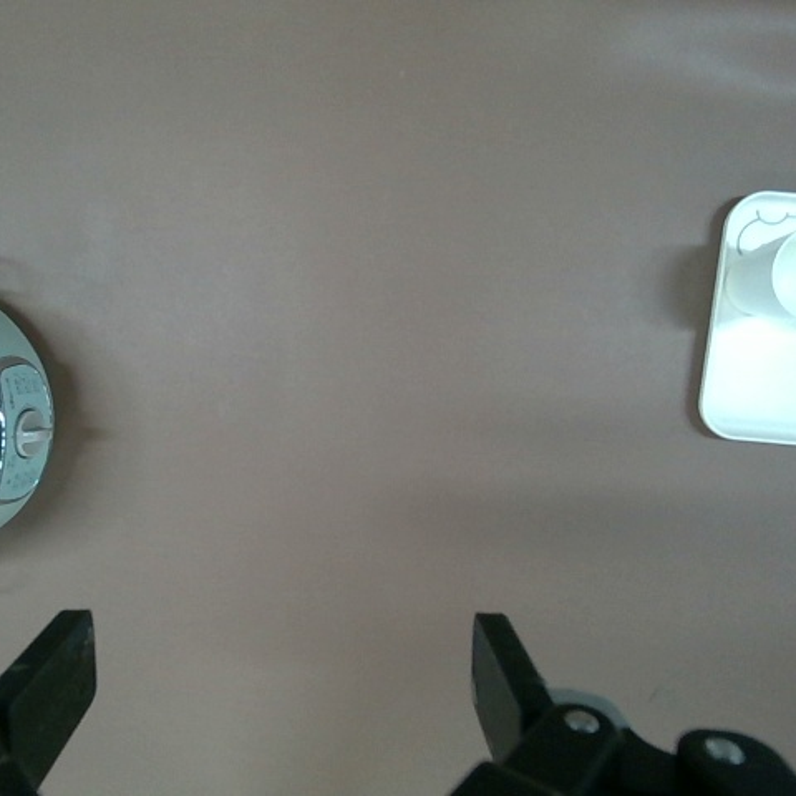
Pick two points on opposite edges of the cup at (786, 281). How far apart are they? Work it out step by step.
Physical span ≈ 6.4 cm
Endpoints: (786, 236), (786, 319)
Span in pixels = 319 − 236 = 83 px
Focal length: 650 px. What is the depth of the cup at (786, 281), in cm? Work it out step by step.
Distance = focal length × physical span ÷ span in pixels = 650 × 6.4 ÷ 83 = 50.1 cm
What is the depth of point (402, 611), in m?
0.615
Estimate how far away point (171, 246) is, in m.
0.595
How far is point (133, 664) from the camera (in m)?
0.631
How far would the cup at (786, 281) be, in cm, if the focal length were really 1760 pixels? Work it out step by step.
Distance = focal length × physical span ÷ span in pixels = 1760 × 6.4 ÷ 83 = 135.7 cm
